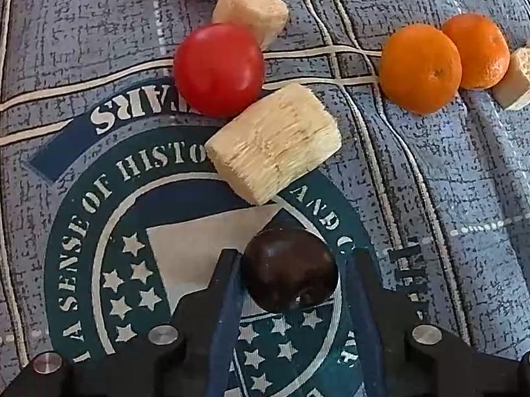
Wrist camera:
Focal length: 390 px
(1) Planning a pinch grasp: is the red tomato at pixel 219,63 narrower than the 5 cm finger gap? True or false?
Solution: True
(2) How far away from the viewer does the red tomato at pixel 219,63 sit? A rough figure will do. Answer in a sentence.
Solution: The red tomato at pixel 219,63 appears at a camera distance of 12 cm.
